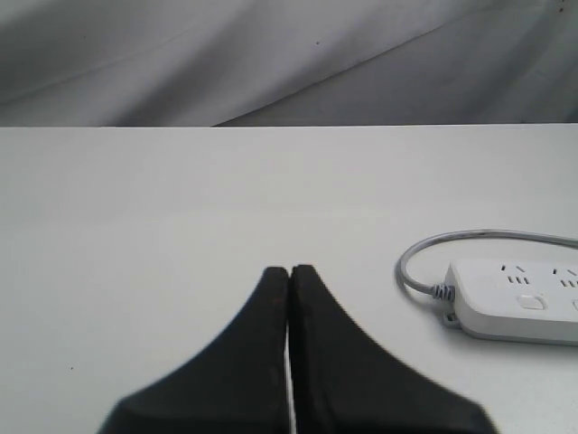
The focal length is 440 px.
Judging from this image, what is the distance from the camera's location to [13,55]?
2.648ft

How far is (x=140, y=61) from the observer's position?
2.788 ft

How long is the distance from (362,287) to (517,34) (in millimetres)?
824

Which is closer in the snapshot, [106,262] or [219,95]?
[106,262]

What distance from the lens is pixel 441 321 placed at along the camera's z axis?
352 mm

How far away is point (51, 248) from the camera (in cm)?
42.2

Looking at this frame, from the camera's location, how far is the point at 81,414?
280 millimetres

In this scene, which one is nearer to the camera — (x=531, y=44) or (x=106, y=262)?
(x=106, y=262)

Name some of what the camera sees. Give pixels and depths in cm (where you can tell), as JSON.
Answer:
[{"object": "grey cord", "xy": [405, 263]}, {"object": "power strip", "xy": [519, 303], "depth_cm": 33.1}, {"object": "white table", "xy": [136, 227], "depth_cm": 45.4}]

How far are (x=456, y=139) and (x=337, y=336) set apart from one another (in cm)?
64.2

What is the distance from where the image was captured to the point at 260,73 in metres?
0.901

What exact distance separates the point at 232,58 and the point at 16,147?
1.394 feet

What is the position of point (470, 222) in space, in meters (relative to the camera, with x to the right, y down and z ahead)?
(0.194, 0.027, 0.474)

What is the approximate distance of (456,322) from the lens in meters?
0.345

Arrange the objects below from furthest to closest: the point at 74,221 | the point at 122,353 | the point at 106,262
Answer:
the point at 74,221 > the point at 106,262 > the point at 122,353

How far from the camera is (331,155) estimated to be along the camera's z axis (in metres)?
0.610

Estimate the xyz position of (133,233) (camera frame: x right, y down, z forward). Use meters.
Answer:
(-0.154, 0.036, 0.445)

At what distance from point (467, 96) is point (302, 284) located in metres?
1.022
